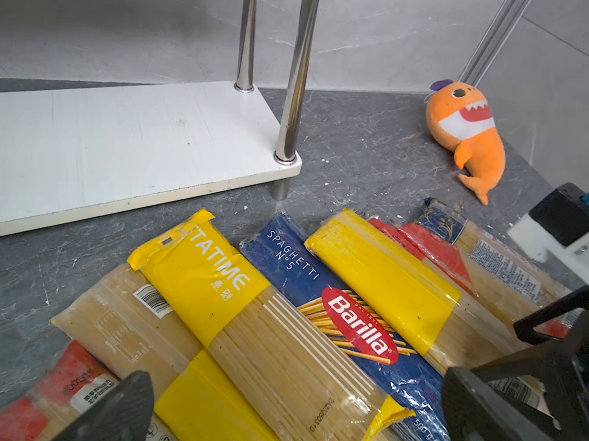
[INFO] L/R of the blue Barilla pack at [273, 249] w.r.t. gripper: left
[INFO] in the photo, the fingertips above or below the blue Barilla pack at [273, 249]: below
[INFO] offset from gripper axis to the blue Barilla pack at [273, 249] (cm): 2.2 left, 7.3 down
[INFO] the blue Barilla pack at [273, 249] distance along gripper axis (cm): 20.2
